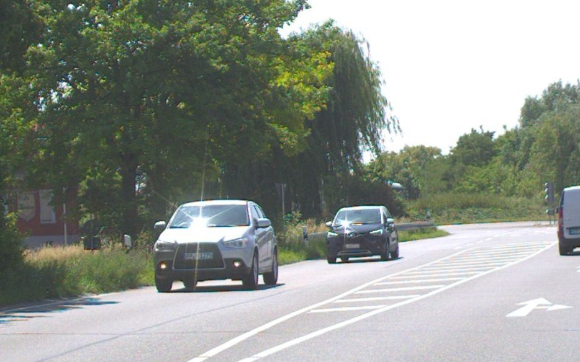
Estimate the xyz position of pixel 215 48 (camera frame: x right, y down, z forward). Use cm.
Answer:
(-230, -411, 6616)

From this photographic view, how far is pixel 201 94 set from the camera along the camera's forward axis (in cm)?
6776

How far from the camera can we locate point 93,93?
68.4m

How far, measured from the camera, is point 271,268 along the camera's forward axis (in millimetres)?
37222

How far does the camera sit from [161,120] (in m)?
67.3

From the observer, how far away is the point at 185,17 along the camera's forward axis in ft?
216

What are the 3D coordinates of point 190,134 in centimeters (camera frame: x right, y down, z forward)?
(-337, -155, 7241)

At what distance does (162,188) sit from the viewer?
6910 centimetres

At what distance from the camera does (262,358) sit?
18.9 m

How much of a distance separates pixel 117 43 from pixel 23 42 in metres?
30.3

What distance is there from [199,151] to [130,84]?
216 inches

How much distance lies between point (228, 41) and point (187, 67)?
196cm

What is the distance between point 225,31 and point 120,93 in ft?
16.6

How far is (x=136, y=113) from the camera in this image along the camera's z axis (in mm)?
66994

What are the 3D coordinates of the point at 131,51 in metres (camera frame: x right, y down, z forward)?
(-4.93, -4.02, 66.39)

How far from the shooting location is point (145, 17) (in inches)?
2545
